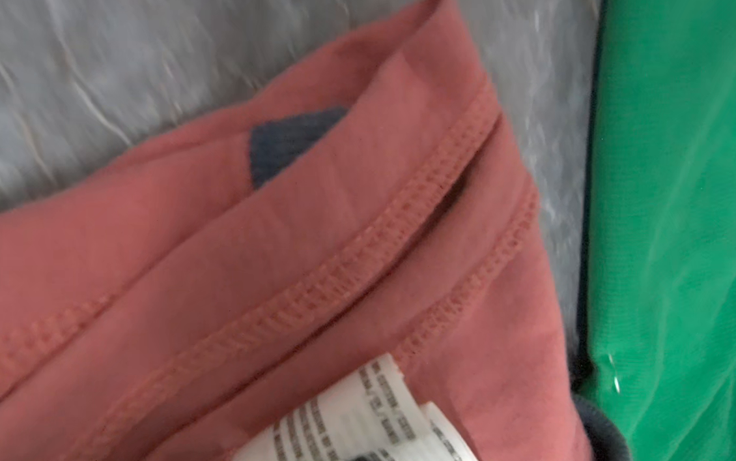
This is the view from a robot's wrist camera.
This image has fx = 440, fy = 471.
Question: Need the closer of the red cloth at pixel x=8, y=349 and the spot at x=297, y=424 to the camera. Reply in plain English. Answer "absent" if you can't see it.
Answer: Of the two, the red cloth at pixel x=8, y=349 and the spot at x=297, y=424, the one nearest the camera is the red cloth at pixel x=8, y=349.

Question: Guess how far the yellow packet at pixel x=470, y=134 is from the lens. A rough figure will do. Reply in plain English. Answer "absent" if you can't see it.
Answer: absent

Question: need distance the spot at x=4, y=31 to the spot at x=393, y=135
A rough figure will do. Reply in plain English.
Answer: The vector from the spot at x=4, y=31 to the spot at x=393, y=135 has a length of 65 mm.

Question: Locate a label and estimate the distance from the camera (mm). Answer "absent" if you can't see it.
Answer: x=379, y=440, 83 mm

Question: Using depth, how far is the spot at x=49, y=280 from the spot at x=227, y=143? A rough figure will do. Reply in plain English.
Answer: The segment joining the spot at x=49, y=280 and the spot at x=227, y=143 has a length of 37 mm.

